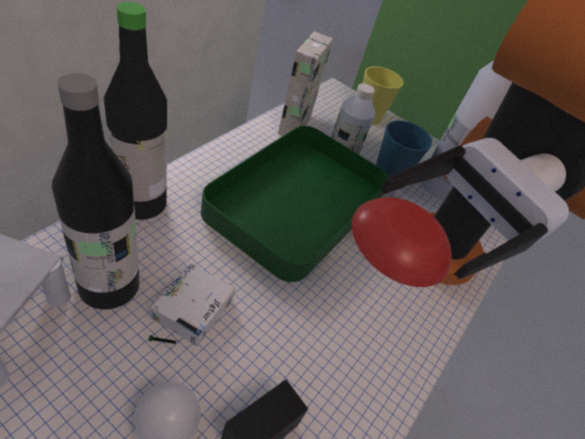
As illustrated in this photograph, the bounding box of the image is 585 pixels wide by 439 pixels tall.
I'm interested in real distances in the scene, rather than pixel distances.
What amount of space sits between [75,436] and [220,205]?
1.232 feet

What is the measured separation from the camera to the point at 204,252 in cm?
65.4

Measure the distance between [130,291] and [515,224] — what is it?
45.5 centimetres

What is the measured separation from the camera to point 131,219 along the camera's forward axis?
0.483 metres

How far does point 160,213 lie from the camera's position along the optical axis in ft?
2.252

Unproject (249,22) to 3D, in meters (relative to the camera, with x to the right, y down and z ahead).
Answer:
(-0.107, -0.495, 1.115)

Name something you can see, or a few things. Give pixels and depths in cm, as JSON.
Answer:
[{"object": "cup", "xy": [382, 92], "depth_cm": 91.3}, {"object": "bottle", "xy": [138, 114], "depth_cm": 53.7}, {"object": "ball", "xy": [167, 412], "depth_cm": 43.4}, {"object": "box", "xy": [304, 81], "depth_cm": 79.1}]

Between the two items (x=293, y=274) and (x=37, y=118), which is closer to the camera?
(x=293, y=274)

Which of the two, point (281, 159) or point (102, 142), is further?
point (281, 159)

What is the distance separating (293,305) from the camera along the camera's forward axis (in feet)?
2.053

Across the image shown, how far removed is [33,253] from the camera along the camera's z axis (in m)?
0.510

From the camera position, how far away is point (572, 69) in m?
0.395

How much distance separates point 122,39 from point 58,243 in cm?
29.5

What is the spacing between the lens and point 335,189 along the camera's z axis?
31.71 inches

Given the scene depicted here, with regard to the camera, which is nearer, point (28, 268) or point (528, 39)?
point (528, 39)

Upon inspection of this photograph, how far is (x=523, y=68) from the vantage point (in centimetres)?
42.5

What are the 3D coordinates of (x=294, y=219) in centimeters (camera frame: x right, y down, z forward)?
(0.4, -0.1, 73.5)

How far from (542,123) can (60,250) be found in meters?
0.616
